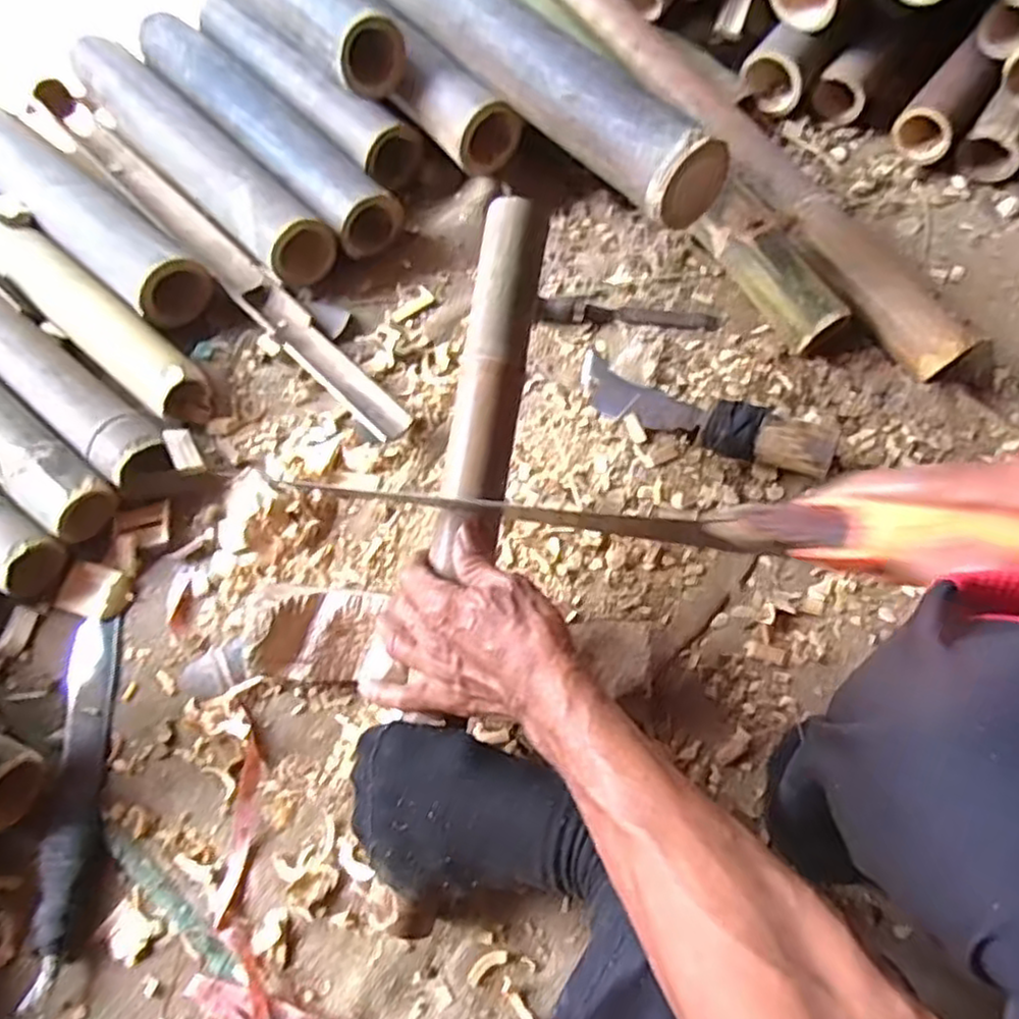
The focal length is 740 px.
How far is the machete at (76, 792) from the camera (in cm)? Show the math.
Opposite edges: (104, 620), (46, 996)
Physical size ≈ 28.4 cm
Size in the image = √((104 − 46)² + (996 − 620)²) = 380 px
Distance from the camera = focal length × physical size ÷ size in the image = 740 × 28.4 ÷ 380 = 55.3 cm
